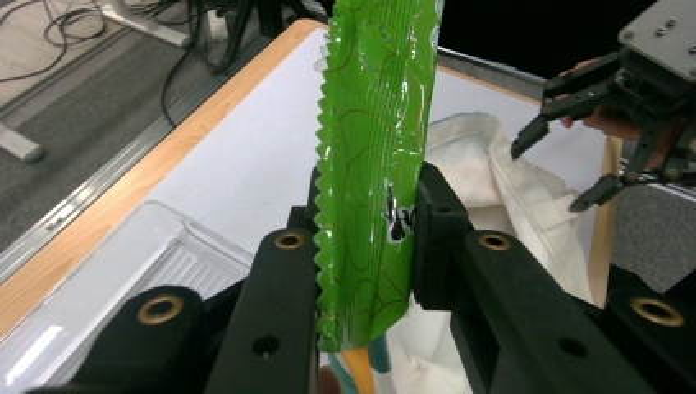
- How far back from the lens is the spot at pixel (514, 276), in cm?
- 6.7 cm
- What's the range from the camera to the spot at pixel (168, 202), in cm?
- 42.4 cm
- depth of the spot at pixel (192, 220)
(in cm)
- 41.3 cm
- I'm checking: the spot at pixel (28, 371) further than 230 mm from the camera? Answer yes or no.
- yes
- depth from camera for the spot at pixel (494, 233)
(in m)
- 0.080 m
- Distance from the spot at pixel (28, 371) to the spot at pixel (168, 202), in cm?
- 19.8 cm
